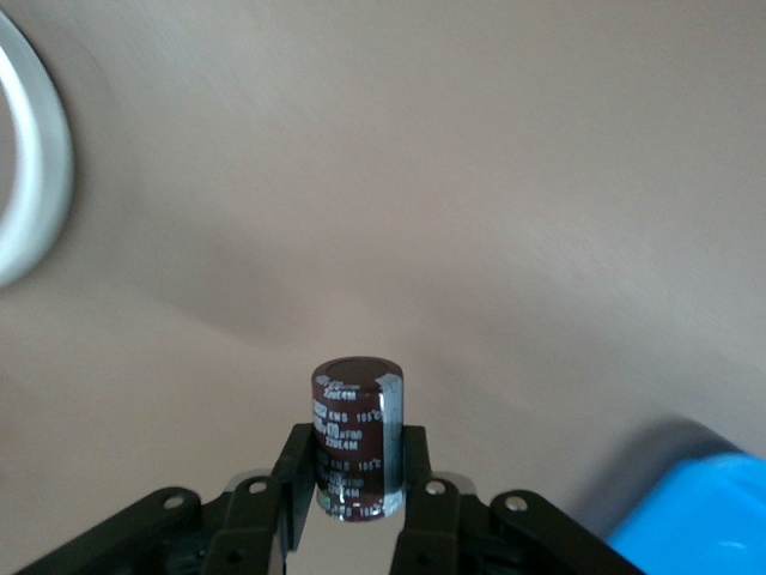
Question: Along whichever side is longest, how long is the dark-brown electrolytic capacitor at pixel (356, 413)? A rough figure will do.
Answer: I'd guess 5 cm.

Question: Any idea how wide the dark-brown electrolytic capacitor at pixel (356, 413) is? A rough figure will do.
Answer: 3 cm

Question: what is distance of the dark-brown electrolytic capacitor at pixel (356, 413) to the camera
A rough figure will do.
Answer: The dark-brown electrolytic capacitor at pixel (356, 413) sits about 14 cm away.

